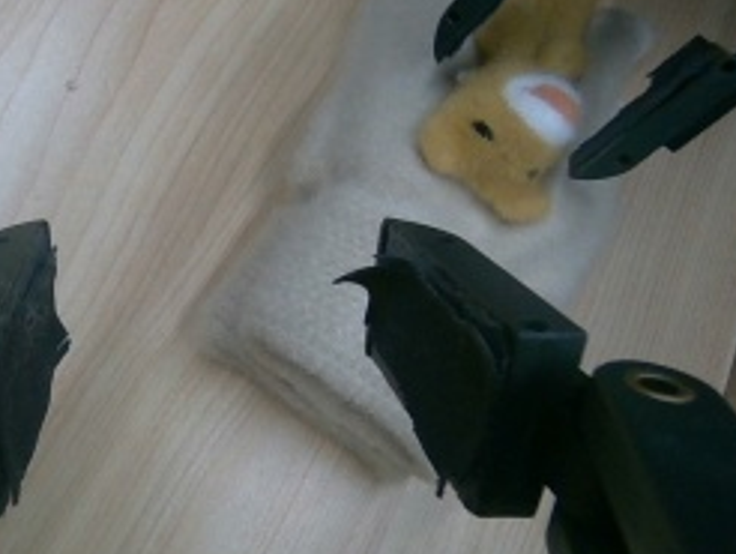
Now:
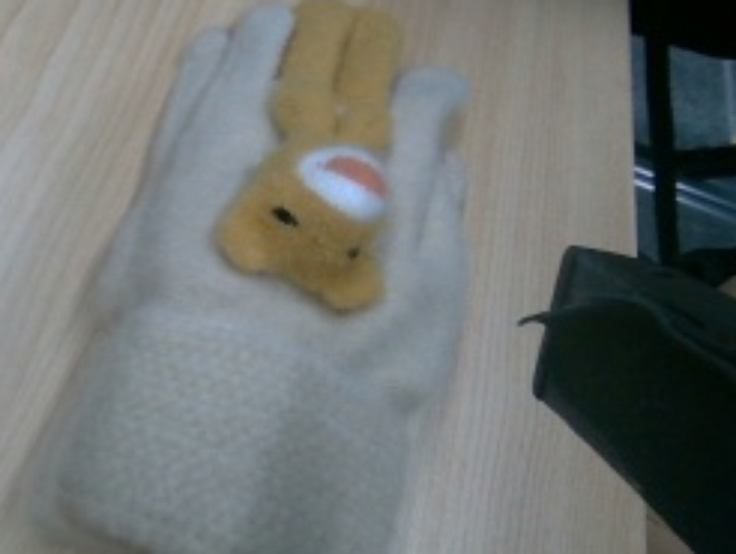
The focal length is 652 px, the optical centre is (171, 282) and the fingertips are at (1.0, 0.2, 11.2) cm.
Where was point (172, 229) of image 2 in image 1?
[374, 122]
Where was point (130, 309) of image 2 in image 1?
[326, 184]
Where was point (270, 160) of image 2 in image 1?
[478, 77]
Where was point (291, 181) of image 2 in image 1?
[497, 100]
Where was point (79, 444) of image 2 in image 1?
[275, 285]
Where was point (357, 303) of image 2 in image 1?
[522, 218]
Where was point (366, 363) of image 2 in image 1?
[518, 269]
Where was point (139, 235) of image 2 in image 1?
[336, 121]
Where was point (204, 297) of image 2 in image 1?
[397, 187]
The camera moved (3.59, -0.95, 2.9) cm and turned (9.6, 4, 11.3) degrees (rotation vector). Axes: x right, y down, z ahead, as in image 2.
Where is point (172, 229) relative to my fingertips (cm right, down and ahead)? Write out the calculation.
In image 1: (374, 122)
Lens distortion: small
Without the rotation = (374, 122) rotated by (-9.6, -4, -11.3) degrees = (297, 205)
Parallax in x = 297 − 172 = 125 px
Pixels from centre = 297 − 171 = 126 px
Depth = (focal length × move right − pixels from centre × move ahead) ÷ parallax = (652 × 3.59 − 126 × 2.9) ÷ 125 = (2340.68 − 365.4) ÷ 125 = 1975.28 ÷ 125 = 15.8 cm
Right of the camera = (x − centre x) × depth ÷ focal length = (172 − 171) × 15.8 ÷ 652 = 0.0 cm
Down from the camera = (y − centre y) × depth ÷ focal length = (229 − 282) × 15.8 ÷ 652 = -1.3 cm
From the fingertips = (right, down, depth) − fingertips = (0.0, -1.3, 15.8) − (1.0, 0.2, 11.2) = (-1.0, -1.5, 4.6) cm
Between the fingers? no
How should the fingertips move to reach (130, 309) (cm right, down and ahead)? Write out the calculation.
In image 1: (326, 184)
Lens distortion: small
Without the rotation = (326, 184) rotated by (-9.6, -4, -11.3) degrees = (266, 271)
Parallax in x = 266 − 130 = 136 px
Pixels from centre = 266 − 171 = 95 px
Depth = (focal length × move right − pixels from centre × move ahead) ÷ parallax = (652 × 3.59 − 95 × 2.9) ÷ 136 = (2340.68 − 275.5) ÷ 136 = 2065.18 ÷ 136 = 15.2 cm
Right of the camera = (x − centre x) × depth ÷ focal length = (130 − 171) × 15.2 ÷ 652 = -1.0 cm
Down from the camera = (y − centre y) × depth ÷ focal length = (309 − 282) × 15.2 ÷ 652 = 0.6 cm
From the fingertips = (right, down, depth) − fingertips = (-1.0, 0.6, 15.2) − (1.0, 0.2, 11.2) = (-2.0, 0.4, 4.0) cm
Between the fingers? no
